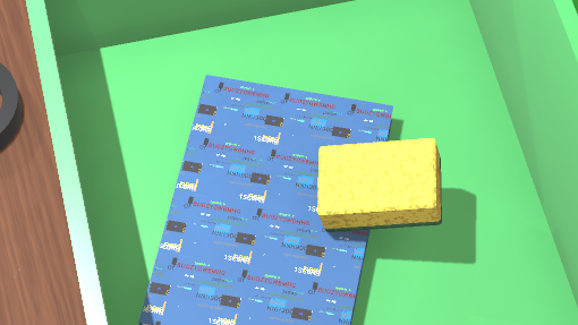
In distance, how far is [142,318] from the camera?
1390mm

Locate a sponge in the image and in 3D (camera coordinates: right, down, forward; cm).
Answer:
(380, 185), at (7.3, 1.8, 139.8)

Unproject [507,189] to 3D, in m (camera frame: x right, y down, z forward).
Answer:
(0.185, 0.023, 1.476)

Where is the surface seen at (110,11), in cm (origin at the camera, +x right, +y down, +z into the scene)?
(-15.4, -13.0, 151.0)

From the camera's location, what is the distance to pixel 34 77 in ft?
5.051

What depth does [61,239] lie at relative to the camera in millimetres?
1456

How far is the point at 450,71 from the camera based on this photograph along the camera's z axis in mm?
1538

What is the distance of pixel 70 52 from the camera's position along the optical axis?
1547 mm

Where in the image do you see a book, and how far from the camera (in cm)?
[261, 227], 143.2 cm

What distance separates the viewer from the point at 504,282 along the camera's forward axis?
56.34 inches

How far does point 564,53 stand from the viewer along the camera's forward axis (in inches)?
51.56

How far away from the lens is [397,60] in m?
1.544
